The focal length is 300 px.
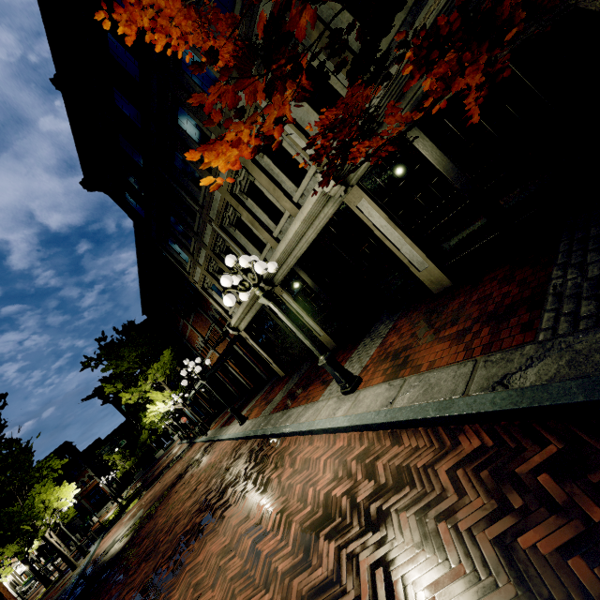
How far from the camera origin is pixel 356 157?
3963 millimetres

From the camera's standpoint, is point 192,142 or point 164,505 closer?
point 192,142

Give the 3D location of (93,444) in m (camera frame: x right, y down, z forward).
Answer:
(-38.39, 26.90, 55.72)

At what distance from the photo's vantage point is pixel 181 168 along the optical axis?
34.0 ft

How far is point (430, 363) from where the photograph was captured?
4.49 metres

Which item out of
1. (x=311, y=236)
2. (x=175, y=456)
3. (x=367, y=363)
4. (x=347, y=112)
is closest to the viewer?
(x=347, y=112)

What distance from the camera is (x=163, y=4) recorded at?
288 cm

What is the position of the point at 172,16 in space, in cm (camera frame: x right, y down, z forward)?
(-127, -283, 299)

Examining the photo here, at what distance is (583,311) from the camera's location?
9.56ft

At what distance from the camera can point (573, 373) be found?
2.46 meters

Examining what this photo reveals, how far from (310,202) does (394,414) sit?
5203mm

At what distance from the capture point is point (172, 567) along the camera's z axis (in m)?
6.27

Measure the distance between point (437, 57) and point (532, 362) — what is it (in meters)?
2.77

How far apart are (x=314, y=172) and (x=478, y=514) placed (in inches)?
267

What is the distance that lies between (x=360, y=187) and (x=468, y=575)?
6219 mm

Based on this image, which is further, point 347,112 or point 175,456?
point 175,456

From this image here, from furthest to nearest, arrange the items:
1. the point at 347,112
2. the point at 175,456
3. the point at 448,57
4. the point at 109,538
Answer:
the point at 175,456 > the point at 109,538 > the point at 347,112 > the point at 448,57

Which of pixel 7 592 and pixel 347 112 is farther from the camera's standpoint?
pixel 7 592

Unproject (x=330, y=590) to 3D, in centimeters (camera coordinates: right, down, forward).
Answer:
(28, 270, 279)

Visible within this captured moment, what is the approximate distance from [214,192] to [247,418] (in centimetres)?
905

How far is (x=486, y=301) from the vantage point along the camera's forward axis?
4.70 metres

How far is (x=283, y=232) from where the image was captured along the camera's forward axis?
357 inches

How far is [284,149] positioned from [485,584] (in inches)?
309
